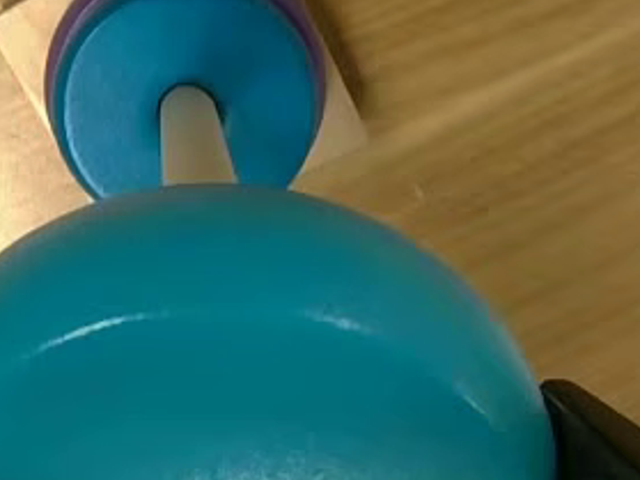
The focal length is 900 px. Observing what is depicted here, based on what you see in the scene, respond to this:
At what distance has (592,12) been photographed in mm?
291

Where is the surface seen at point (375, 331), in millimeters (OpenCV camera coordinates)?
(4, 7, 75)

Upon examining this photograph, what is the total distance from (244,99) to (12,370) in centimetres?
15.9

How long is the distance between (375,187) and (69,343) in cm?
23.2

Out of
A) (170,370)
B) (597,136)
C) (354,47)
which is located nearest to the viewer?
(170,370)

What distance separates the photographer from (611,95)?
0.991 feet

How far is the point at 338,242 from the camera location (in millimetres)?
79

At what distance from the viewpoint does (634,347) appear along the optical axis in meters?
0.338

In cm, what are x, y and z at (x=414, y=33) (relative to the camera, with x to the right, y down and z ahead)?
(2.9, -6.5, 28.3)

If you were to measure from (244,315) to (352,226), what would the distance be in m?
0.015

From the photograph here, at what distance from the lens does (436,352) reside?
0.254 feet

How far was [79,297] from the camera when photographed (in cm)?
7.3

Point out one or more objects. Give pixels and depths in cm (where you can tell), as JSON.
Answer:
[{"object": "light blue ring", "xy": [219, 439]}, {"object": "pale peg", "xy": [191, 141], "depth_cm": 18.0}]

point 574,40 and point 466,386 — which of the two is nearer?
point 466,386

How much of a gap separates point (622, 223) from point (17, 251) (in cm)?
27.2

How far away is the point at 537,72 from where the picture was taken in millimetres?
295

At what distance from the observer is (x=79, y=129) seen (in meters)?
0.218

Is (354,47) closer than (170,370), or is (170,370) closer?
(170,370)
